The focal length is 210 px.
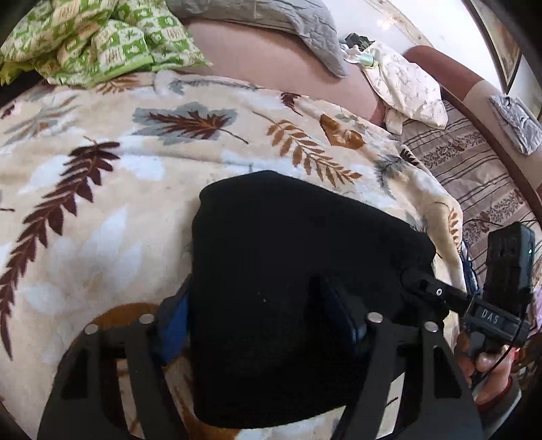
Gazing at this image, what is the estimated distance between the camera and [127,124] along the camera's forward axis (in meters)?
0.194

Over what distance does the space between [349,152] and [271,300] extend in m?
0.347

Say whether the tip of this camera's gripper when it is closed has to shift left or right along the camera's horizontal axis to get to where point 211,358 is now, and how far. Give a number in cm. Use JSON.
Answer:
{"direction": "left", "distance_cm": 2.4}

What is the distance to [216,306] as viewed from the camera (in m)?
0.101

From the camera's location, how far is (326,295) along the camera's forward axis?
0.104 meters

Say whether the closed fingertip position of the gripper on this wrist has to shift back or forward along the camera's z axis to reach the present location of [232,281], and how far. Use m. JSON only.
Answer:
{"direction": "back", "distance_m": 0.020}

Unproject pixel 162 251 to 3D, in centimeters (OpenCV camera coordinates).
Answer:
(-6.8, 2.1, 13.1)

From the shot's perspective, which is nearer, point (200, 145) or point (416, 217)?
point (200, 145)

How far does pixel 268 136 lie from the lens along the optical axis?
0.908 ft

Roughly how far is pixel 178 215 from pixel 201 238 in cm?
3.8

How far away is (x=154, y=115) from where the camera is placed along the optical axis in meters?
0.220

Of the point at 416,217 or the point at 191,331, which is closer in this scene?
the point at 191,331

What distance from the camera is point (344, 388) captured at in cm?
7.1

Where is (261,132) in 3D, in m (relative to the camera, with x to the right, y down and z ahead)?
(0.001, -0.126, 0.277)

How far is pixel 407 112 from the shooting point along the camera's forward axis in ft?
1.674

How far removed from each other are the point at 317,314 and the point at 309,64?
1.948ft

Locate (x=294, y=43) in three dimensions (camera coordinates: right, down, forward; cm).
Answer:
(8.9, -46.7, 39.4)

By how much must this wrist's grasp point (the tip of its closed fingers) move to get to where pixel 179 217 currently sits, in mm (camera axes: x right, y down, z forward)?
(-62, -38, 22)

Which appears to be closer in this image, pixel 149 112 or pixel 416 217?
pixel 149 112

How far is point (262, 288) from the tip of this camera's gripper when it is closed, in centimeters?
2.0

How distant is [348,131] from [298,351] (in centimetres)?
41.1

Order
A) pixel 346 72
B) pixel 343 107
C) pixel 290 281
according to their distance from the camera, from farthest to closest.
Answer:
pixel 343 107 > pixel 346 72 > pixel 290 281

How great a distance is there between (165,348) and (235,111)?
1.029 ft

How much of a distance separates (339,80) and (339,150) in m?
0.332

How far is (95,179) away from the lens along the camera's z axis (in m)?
0.138

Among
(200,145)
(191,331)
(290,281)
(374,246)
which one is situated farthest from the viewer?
(200,145)

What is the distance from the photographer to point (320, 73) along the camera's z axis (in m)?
0.461
